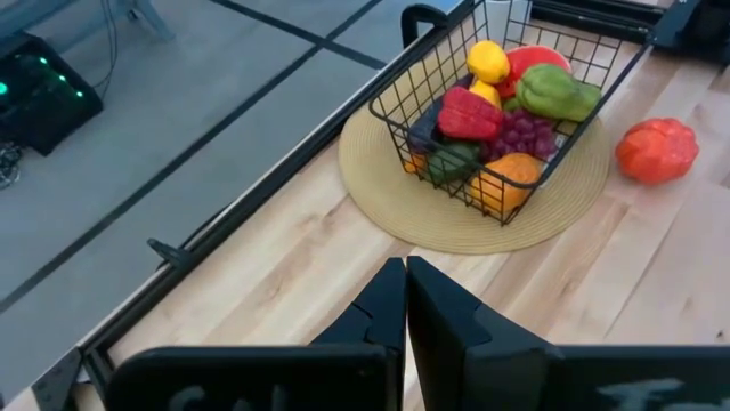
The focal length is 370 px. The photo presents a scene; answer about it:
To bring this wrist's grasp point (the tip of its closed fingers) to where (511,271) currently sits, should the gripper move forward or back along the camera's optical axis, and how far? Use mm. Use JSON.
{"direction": "forward", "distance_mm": 321}

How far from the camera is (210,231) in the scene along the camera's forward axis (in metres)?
0.529

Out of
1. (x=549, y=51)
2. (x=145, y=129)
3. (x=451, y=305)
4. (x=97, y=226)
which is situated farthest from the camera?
(x=145, y=129)

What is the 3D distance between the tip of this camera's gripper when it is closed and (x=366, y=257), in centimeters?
36.9

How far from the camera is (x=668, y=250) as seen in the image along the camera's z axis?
0.408 m

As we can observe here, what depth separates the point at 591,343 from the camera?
37.5 cm

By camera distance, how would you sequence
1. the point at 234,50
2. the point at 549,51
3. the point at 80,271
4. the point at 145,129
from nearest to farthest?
the point at 549,51
the point at 80,271
the point at 145,129
the point at 234,50

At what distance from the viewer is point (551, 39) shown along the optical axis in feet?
2.067

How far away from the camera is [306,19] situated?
2455mm

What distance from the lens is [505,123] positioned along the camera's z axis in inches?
18.70

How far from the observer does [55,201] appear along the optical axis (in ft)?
6.414

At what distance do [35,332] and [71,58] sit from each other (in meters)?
2.064

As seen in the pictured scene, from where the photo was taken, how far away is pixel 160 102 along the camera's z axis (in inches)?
88.75

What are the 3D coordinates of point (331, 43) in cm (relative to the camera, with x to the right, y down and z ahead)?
(-22.7, -101.0, 225.0)

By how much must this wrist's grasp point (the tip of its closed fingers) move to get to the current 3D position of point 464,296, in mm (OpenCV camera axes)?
(10, -1, -32)

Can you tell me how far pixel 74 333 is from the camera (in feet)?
4.916

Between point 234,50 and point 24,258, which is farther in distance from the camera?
point 234,50

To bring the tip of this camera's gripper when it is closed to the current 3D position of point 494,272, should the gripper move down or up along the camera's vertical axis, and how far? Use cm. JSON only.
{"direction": "down", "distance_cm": 5.5}

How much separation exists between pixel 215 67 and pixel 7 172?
133.6 centimetres

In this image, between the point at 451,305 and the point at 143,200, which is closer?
the point at 451,305

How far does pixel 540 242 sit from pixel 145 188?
6.482 ft

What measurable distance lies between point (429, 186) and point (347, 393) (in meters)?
0.487

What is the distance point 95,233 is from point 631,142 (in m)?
2.134

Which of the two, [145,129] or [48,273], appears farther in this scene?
[145,129]

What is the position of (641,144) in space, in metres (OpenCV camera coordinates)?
(0.316, -0.075, 0.423)

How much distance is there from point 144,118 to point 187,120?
12.65 inches

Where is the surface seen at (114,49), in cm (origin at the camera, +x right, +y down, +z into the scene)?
(-184.2, -115.7, 265.0)
